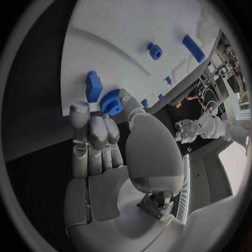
Checking the gear near (111,105) against the surface at (166,117), the one with less depth is the gear near (111,105).
By my estimate, the surface at (73,75) is 0.064 metres from the camera.
Of the surface at (159,74) and the surface at (69,94), the one farther from the camera is the surface at (159,74).
For the surface at (65,95) versus the surface at (139,92), closer to the camera is the surface at (65,95).
The surface at (168,56) sits 0.094 metres from the camera.
